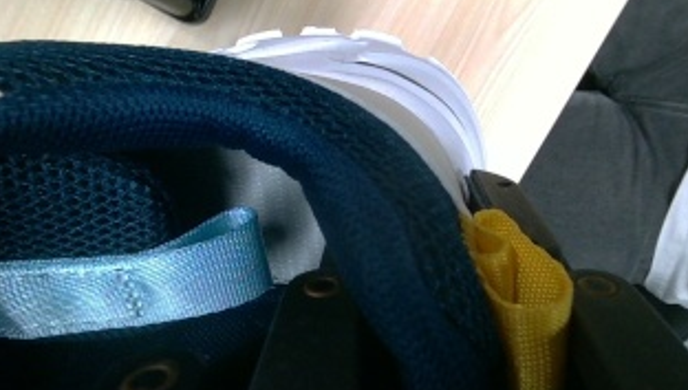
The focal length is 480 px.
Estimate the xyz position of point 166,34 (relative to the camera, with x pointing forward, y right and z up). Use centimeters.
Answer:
(31.6, -11.3, 10.4)

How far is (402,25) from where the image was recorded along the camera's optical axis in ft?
1.058

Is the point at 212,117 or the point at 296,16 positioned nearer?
the point at 212,117

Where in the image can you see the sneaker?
(142,157)

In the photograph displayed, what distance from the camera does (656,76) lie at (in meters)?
0.439

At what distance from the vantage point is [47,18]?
0.310 m

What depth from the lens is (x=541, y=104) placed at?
0.340m

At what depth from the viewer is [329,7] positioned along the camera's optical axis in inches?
12.48

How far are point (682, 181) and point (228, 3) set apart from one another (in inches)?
15.99

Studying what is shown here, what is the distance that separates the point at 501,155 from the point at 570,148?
156 millimetres

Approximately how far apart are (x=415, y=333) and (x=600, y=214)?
17.77 inches

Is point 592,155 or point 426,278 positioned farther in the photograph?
point 592,155

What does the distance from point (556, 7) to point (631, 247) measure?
0.841 feet

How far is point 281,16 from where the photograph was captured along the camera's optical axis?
317 millimetres

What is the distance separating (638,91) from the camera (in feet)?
1.478

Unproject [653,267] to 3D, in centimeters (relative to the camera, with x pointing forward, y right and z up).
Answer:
(44.7, 30.6, -7.2)

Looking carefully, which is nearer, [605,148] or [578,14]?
[578,14]

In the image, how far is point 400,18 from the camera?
32.1 centimetres
